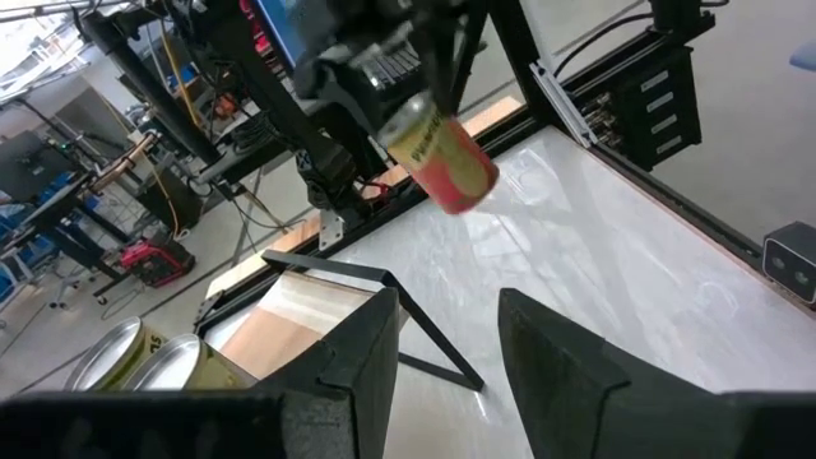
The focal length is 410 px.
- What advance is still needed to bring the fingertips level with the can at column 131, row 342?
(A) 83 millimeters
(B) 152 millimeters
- (B)
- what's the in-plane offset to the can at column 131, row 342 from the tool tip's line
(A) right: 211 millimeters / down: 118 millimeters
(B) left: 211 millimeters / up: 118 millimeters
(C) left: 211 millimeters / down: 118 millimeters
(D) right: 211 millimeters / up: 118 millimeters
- (C)
